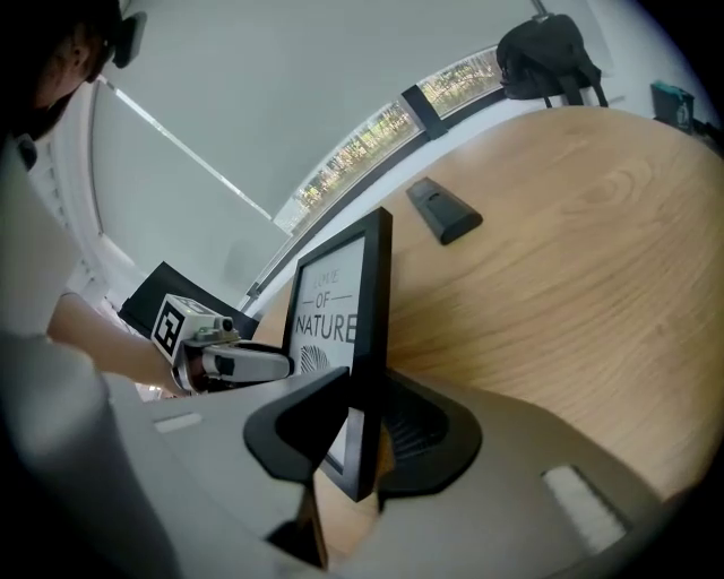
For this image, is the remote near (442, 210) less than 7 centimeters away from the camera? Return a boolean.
false
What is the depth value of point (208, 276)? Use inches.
around 43.2 inches
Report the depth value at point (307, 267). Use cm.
around 18.4 centimeters
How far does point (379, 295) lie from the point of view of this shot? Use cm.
around 11.1 centimeters
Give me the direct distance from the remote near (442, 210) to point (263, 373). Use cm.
around 27.6 centimeters
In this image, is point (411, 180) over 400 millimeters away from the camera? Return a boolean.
false
